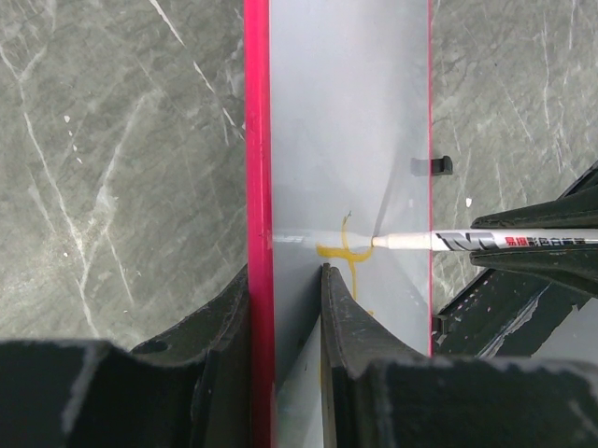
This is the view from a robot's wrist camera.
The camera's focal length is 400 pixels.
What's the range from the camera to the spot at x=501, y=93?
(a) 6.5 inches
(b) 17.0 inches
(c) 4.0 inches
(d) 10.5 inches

(b)

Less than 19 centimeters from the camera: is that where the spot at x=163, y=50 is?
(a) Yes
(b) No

(b)

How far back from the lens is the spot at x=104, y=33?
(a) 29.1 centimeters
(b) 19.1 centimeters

(a)

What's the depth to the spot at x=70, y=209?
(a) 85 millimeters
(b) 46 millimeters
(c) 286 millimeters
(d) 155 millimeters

(c)

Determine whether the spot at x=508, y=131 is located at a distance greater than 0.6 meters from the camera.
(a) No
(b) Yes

(a)

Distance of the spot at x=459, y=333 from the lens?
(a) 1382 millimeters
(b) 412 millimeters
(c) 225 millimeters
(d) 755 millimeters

(b)

